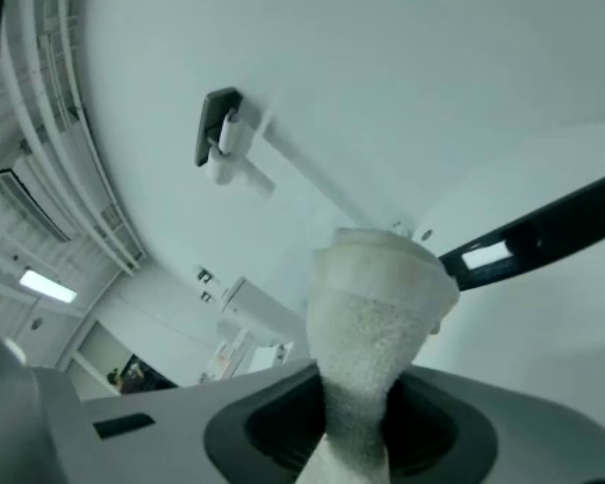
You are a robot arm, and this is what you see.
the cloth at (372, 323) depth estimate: 2.9 inches
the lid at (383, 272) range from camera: 3.0 inches
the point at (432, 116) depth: 13.1 inches
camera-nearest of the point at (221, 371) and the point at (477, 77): the point at (477, 77)
